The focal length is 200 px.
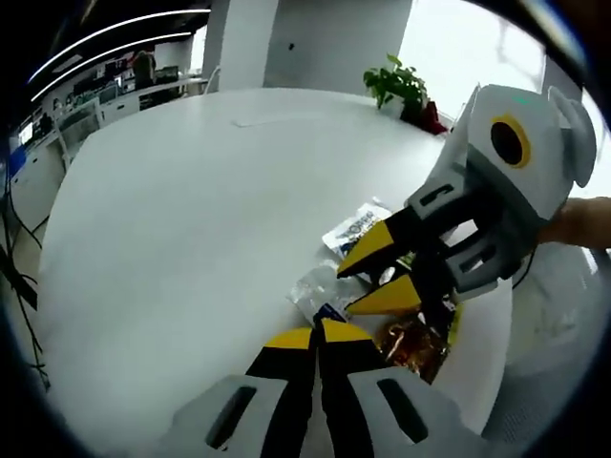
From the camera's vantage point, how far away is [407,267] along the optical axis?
0.571 ft

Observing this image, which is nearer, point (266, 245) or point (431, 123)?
point (266, 245)

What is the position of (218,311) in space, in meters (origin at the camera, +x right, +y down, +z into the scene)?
(-0.064, 0.057, 0.122)

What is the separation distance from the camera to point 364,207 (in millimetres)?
230

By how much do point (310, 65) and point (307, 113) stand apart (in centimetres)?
267.3

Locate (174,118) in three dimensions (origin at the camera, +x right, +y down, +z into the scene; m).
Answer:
(-0.377, -0.307, 0.405)

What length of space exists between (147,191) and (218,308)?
18.8 centimetres

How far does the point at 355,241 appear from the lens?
18.8 centimetres

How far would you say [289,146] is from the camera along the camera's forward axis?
1.070 ft

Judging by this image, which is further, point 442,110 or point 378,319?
point 442,110

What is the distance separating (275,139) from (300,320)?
312 millimetres

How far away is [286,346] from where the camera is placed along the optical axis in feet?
0.25

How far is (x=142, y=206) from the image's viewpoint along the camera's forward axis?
0.567 feet

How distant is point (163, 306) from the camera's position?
0.11 m

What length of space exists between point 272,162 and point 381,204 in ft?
0.53

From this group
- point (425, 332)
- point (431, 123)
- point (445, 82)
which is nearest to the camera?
point (425, 332)

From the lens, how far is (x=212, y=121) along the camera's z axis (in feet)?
1.27

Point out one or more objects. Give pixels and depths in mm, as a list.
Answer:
- white desk [191,210]: 184 mm
- brown packet [412,345]: 122 mm
